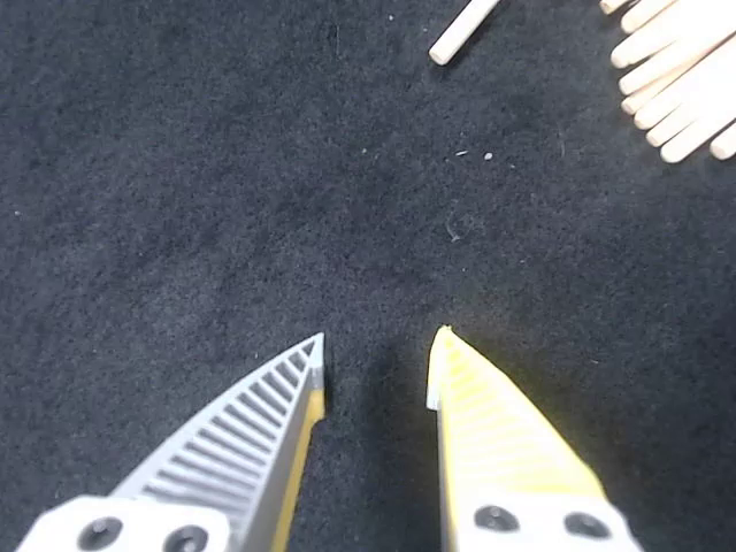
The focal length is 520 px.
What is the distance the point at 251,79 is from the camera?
156mm

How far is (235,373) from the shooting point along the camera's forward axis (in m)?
0.15

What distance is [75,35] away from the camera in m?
0.17

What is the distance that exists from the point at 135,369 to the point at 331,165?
81mm

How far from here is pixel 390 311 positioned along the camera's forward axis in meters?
0.14

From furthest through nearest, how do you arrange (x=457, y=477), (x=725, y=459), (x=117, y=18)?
(x=117, y=18) > (x=725, y=459) > (x=457, y=477)

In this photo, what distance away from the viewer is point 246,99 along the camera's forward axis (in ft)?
0.51

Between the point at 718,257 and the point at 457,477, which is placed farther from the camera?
the point at 718,257

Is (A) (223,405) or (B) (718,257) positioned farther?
(B) (718,257)

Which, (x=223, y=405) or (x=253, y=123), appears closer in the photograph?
(x=223, y=405)

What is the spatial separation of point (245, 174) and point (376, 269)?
4.8 cm

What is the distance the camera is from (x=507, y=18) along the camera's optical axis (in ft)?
0.48

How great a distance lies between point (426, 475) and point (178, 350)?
76mm

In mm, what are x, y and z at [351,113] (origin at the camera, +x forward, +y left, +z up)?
(150, 1, 45)

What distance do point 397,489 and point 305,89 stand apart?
0.374 feet

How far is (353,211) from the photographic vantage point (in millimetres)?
146

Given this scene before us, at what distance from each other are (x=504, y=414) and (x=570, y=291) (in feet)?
0.18

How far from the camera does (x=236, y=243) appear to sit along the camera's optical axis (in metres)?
0.15

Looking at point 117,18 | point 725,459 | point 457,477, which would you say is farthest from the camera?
point 117,18

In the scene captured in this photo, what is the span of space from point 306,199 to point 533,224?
6.2 cm

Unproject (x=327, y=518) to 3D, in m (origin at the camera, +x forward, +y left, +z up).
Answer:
(0.138, 0.007, -0.065)

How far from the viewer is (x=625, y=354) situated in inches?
5.19

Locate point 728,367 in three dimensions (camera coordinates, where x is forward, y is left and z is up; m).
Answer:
(0.128, -0.091, -0.024)
